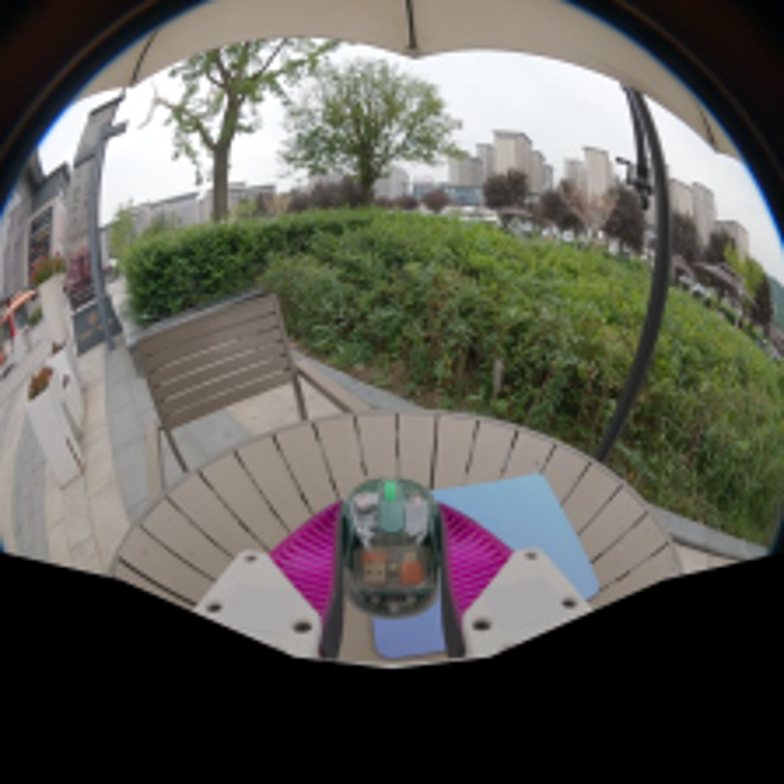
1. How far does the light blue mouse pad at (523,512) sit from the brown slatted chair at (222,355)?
86.4 centimetres
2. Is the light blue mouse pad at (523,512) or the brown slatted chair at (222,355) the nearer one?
the light blue mouse pad
